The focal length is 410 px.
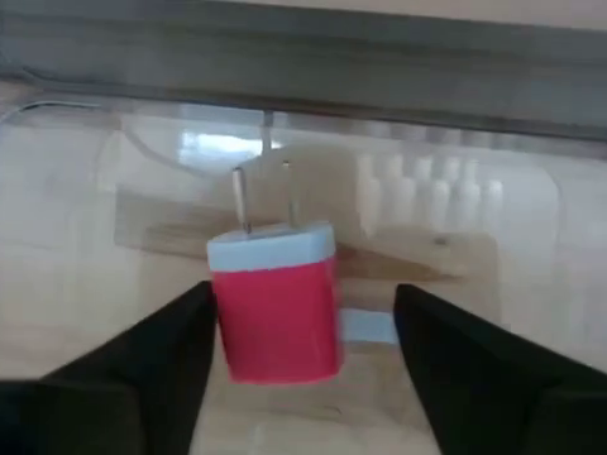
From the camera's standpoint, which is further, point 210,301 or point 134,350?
point 210,301

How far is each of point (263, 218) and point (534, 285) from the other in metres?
0.082

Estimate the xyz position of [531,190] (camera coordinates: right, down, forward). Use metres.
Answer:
(0.065, -0.011, 0.123)

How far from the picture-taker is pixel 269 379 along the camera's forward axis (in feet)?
0.315

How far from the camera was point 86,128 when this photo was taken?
0.393 feet

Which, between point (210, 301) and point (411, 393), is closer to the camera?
point (210, 301)

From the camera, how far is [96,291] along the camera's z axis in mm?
125

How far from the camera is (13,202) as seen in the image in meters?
0.122

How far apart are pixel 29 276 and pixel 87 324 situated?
0.96 inches

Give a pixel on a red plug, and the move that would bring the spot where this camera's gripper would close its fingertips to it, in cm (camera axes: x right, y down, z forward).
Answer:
(277, 301), offset (-0.7, -0.2, -1.6)

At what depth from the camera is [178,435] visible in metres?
0.075

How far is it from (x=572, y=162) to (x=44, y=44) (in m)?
0.152

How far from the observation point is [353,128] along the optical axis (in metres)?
0.121

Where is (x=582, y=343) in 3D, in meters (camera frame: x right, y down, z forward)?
(0.082, 0.034, 0.128)

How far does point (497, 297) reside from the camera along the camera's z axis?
127mm

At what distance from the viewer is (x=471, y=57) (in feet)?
0.349

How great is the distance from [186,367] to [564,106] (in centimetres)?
11.5

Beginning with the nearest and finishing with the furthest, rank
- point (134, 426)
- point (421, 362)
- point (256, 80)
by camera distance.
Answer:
point (134, 426), point (421, 362), point (256, 80)
